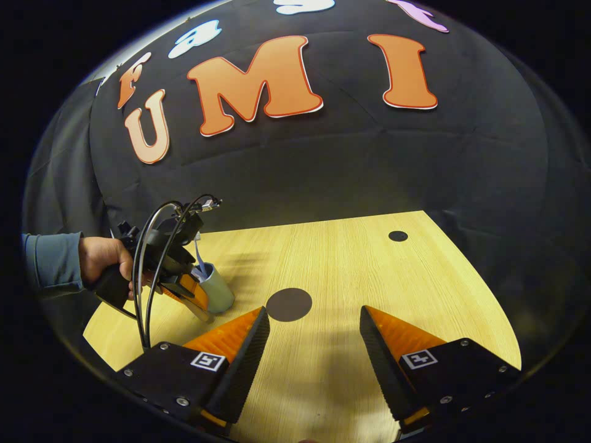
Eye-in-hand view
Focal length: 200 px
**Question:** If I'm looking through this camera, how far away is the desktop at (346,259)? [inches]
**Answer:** Depth: 16.3 in.

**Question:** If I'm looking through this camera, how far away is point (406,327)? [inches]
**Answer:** Depth: 3.7 in.

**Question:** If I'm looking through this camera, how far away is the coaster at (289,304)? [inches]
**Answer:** Depth: 12.9 in.

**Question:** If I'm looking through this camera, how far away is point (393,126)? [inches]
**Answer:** Depth: 16.3 in.

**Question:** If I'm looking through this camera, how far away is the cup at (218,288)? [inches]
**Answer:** Depth: 12.9 in.

